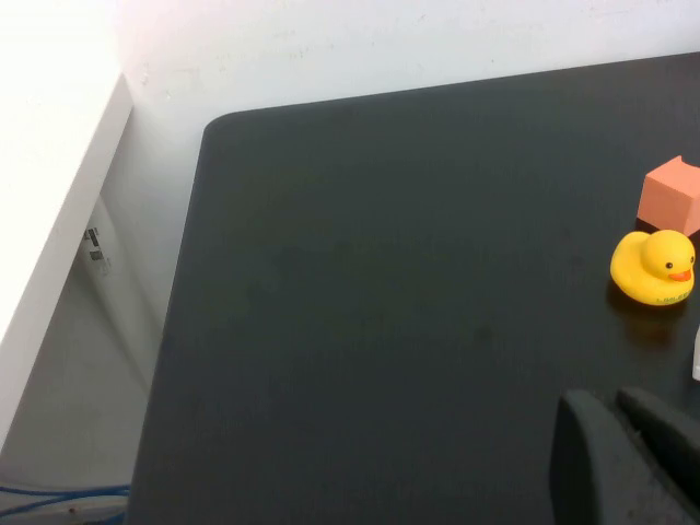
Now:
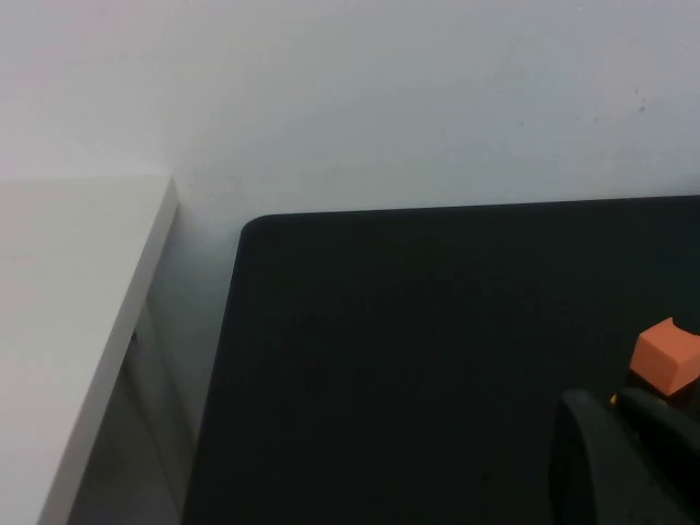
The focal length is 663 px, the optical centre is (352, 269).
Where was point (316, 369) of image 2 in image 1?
[293, 249]
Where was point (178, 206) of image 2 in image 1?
[133, 107]
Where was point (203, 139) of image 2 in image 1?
[151, 24]
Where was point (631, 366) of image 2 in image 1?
[639, 215]
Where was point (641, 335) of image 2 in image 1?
[648, 175]
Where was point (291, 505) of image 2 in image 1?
[272, 380]
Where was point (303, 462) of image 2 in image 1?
[283, 337]
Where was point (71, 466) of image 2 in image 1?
[20, 358]
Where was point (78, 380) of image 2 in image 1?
[23, 270]
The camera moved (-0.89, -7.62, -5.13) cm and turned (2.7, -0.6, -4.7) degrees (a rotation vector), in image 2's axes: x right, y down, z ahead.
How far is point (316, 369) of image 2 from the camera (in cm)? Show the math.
In image 1: (293, 249)
Lens distortion: small
Without the rotation = (293, 249) rotated by (-2.7, 0.6, 4.7) degrees = (301, 276)
Disparity in y = 276 - 369 = -93 px
Pixels from centre = 276 - 269 = 7 px
Depth = (focal length · move down - pixels from centre · move ahead) / disparity = (663 · (-7.62) - 7 · (-5.13)) / (-93) = (-5052.06 - (-35.91)) / (-93) = -5016.15 / (-93) = 53.9 cm
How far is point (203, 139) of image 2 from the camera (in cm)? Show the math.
In image 1: (151, 24)
Lens distortion: small
Without the rotation = (151, 24) rotated by (-2.7, 0.6, 4.7) degrees = (181, 45)
Disparity in y = 45 - 139 = -94 px
Pixels from centre = 45 - 269 = -224 px
Depth = (focal length · move down - pixels from centre · move ahead) / disparity = (663 · (-7.62) - (-224) · (-5.13)) / (-94) = (-5052.06 - 1149.12) / (-94) = -6201.18 / (-94) = 66.0 cm
